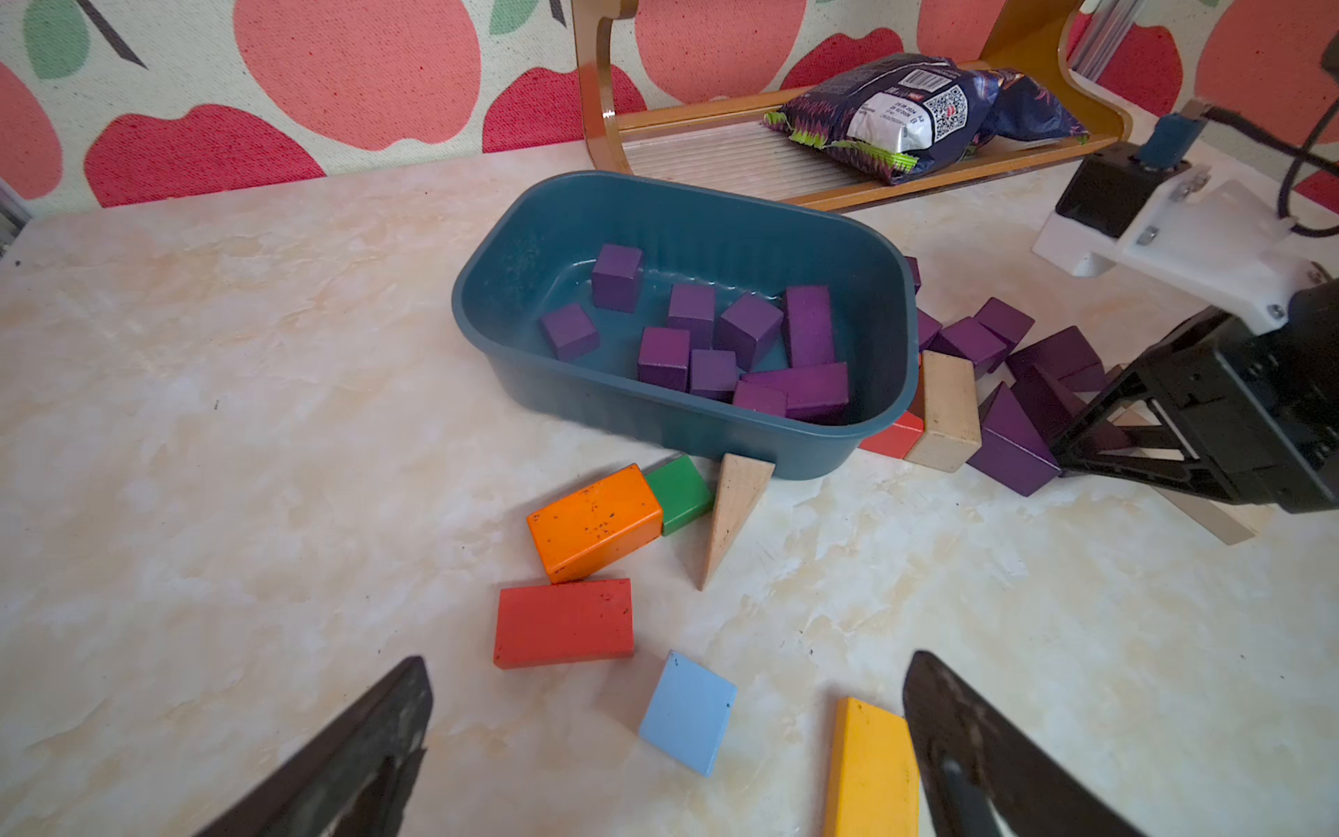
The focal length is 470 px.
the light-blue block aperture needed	29 mm
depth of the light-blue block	176 mm
